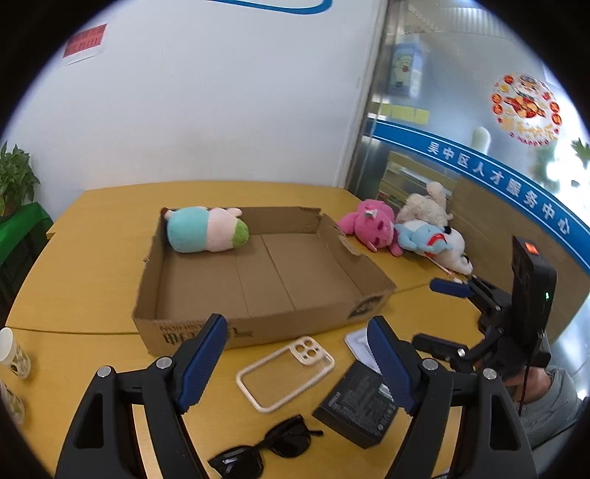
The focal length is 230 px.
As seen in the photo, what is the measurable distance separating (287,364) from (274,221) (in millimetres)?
392

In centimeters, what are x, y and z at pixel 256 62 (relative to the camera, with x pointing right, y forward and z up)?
(-16.7, 67.7, 80.5)

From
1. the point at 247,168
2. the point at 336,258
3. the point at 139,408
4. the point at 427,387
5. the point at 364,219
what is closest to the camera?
the point at 427,387

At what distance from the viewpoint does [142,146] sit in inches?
27.74

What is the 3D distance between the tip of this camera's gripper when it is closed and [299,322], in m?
0.210

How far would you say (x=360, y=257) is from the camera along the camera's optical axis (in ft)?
1.638

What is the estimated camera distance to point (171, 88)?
61.5cm

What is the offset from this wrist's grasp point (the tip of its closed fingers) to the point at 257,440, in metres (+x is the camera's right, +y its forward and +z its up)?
(-0.048, 0.080, -0.199)

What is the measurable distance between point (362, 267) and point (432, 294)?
0.831 ft

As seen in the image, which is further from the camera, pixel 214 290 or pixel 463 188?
pixel 463 188

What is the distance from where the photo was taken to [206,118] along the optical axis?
0.759 m

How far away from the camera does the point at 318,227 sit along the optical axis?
0.662 metres

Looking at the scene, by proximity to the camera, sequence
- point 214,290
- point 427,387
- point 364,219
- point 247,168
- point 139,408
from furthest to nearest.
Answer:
1. point 247,168
2. point 364,219
3. point 214,290
4. point 139,408
5. point 427,387

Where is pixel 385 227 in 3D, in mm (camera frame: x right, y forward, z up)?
(267, 637, 83)

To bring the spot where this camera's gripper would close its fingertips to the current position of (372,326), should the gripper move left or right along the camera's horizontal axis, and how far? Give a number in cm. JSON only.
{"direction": "right", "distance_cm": 3.8}

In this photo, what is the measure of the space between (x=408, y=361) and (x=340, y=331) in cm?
33.5

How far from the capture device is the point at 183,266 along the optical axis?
436mm

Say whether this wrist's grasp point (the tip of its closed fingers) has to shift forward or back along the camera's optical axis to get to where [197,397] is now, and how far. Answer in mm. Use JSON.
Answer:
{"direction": "back", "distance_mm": 67}

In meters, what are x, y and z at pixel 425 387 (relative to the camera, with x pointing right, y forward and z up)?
(0.047, 0.062, -0.048)

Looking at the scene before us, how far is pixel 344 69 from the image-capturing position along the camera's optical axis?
810 mm

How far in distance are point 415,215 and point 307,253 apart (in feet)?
1.423

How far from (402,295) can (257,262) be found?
361mm

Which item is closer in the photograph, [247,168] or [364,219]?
[364,219]

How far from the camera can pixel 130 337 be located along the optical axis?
0.914ft

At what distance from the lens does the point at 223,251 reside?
509mm

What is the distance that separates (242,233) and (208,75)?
2.404 feet

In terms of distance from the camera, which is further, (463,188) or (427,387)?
(463,188)
